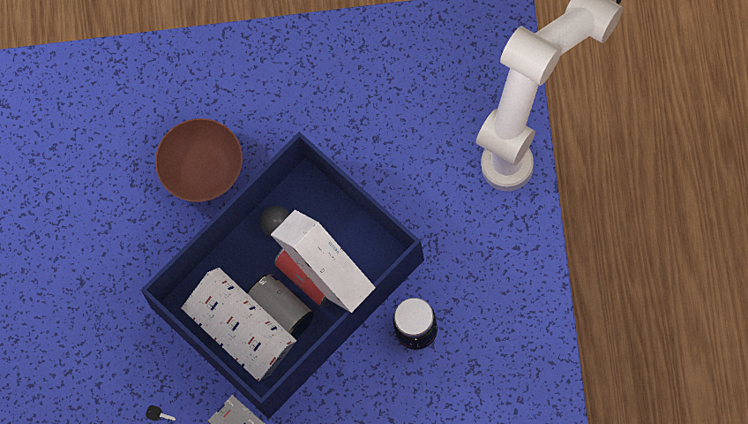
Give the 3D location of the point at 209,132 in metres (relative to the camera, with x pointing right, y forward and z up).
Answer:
(-0.301, 4.853, 0.144)

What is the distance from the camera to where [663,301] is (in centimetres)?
555.6

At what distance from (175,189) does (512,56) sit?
728 millimetres

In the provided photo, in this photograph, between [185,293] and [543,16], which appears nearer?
[185,293]

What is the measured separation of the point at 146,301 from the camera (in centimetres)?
478.7

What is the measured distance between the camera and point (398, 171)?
15.836ft

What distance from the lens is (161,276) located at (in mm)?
4681

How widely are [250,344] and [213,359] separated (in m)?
0.079

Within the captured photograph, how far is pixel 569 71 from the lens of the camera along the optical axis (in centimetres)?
572.2

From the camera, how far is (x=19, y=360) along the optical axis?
477.1 centimetres

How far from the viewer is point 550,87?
18.748ft

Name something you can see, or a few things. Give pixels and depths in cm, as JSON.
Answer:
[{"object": "jar", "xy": [415, 323], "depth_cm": 464.2}, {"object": "box", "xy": [238, 324], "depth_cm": 466.8}]

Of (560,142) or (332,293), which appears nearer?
(332,293)

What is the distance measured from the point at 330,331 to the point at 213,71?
1.944ft

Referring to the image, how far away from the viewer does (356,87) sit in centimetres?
488.1

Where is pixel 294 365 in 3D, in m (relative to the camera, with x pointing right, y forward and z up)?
(-0.139, 4.608, -0.266)

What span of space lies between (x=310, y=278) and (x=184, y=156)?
1.219 ft
